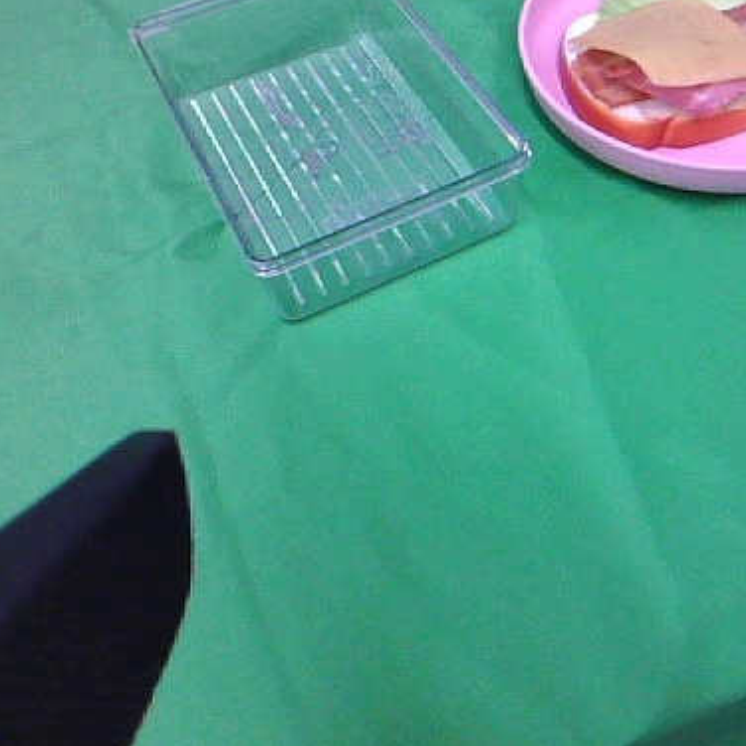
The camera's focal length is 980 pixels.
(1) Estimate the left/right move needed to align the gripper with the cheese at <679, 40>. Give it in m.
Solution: right by 0.105 m
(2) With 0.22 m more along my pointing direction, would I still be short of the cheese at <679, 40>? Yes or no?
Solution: yes
